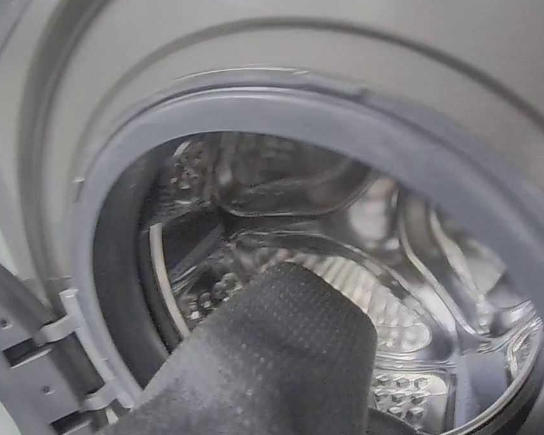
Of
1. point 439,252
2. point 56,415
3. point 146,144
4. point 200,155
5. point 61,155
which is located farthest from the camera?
point 200,155

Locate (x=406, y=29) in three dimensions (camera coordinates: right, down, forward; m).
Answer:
(0.040, -0.056, 0.085)

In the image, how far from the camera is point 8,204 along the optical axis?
10.27 inches

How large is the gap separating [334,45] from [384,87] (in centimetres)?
2.1

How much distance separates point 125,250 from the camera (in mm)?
246

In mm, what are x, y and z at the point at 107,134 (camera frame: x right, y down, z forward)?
(-85, -43, 159)

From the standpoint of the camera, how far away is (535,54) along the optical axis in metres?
0.069

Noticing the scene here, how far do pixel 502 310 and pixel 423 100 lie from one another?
1.362ft

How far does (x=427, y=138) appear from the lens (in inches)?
3.60

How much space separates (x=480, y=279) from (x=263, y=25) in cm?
41.1

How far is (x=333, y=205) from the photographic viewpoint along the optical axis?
1.426 feet

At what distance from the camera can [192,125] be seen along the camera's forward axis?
0.129 m

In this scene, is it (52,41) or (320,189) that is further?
(320,189)

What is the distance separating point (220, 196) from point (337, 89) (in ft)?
1.465

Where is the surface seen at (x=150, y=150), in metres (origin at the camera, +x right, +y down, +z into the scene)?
(-0.057, -0.031, 0.148)

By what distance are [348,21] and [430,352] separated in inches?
18.90

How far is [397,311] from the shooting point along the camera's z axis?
44.6 centimetres

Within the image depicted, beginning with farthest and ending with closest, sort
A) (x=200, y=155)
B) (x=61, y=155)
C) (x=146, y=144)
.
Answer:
1. (x=200, y=155)
2. (x=61, y=155)
3. (x=146, y=144)

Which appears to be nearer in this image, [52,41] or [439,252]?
[52,41]

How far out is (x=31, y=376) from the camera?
9.04 inches

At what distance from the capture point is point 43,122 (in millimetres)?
192

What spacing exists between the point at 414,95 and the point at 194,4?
0.295ft
